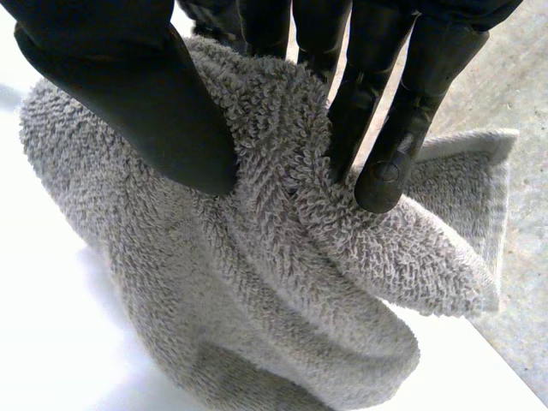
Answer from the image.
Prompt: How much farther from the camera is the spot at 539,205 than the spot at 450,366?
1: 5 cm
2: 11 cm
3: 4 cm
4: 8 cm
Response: 4: 8 cm

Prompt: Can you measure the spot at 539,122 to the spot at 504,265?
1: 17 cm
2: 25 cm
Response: 2: 25 cm

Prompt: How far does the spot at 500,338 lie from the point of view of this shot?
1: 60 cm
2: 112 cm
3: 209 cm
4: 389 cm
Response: 1: 60 cm

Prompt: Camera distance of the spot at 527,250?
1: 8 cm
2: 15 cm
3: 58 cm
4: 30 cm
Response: 3: 58 cm

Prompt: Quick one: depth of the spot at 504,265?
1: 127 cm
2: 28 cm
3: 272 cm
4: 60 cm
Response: 4: 60 cm

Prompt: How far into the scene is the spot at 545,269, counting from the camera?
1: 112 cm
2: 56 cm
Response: 2: 56 cm

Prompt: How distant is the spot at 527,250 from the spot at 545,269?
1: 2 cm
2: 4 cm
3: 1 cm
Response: 2: 4 cm

